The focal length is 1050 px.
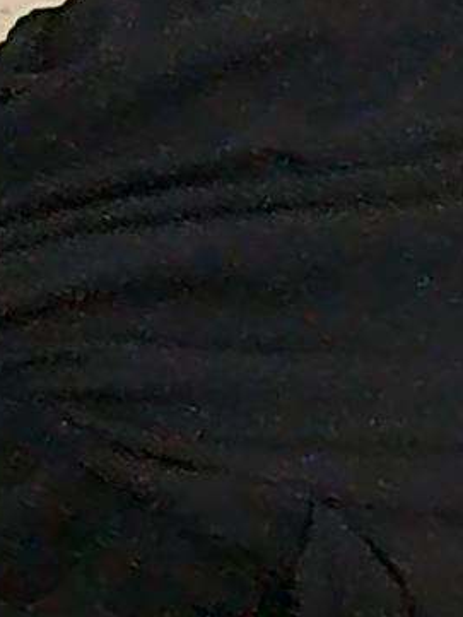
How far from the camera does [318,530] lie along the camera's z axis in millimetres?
351

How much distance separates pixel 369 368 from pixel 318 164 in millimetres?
88

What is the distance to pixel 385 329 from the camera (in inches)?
15.26

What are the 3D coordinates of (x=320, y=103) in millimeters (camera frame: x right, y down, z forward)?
(37, -85, 432)

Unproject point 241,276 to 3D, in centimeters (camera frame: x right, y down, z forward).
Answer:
(0.4, -1.3, 40.1)

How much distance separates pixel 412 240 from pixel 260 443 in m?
0.098

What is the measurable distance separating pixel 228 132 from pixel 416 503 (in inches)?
6.49

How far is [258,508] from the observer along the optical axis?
0.359 metres

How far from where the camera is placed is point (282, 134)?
1.389ft

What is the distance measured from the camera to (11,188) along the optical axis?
418 mm

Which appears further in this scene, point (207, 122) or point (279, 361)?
point (207, 122)

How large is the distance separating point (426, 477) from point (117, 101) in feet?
0.639

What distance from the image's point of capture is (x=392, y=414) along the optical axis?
37.3 cm

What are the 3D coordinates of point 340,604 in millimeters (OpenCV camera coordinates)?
(34, 92, 335)

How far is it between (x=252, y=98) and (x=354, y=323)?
10.9cm

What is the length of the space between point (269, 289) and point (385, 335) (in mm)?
47

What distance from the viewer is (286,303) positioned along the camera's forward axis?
1.298 feet

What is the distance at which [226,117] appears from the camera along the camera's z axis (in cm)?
42.7

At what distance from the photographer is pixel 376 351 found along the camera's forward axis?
1.261 ft

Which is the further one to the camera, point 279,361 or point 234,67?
point 234,67
